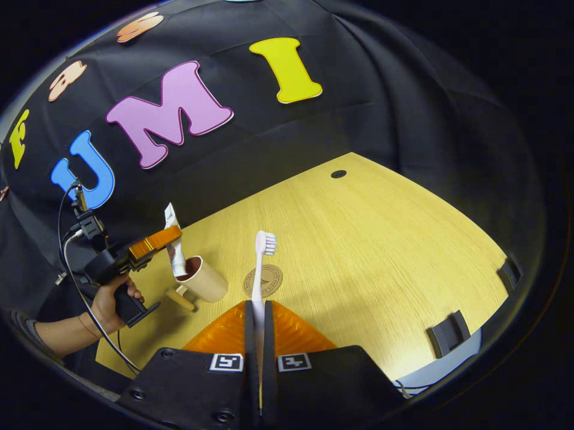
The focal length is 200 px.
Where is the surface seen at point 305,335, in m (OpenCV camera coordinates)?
(0.013, 0.071, 0.082)

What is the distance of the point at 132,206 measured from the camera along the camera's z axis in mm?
581

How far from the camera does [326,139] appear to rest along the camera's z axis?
2.218 ft

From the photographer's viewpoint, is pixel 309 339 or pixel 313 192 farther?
pixel 313 192

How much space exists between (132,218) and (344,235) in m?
0.792

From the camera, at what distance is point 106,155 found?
1.342 ft

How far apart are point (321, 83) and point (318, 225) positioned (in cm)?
55.0

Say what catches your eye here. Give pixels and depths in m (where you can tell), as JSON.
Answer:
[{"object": "desktop", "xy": [376, 251], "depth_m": 0.332}, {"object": "beige cup", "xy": [205, 280], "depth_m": 0.329}, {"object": "round brown coaster", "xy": [271, 280], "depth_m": 0.372}, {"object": "black cable", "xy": [74, 280]}, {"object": "toothpaste tube", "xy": [174, 251], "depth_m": 0.301}]

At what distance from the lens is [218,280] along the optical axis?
14.10 inches

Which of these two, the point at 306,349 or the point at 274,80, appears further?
the point at 274,80

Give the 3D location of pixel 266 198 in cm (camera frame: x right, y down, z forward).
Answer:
(-7.1, -6.7, 68.6)

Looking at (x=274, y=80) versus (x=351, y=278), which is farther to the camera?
(x=274, y=80)

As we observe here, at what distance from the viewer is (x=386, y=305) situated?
236 millimetres

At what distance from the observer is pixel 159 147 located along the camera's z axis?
0.493 m

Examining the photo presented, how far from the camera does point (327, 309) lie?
0.275 meters

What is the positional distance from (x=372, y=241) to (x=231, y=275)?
1.066 feet

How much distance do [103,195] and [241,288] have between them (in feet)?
2.219

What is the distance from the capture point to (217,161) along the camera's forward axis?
61.0cm
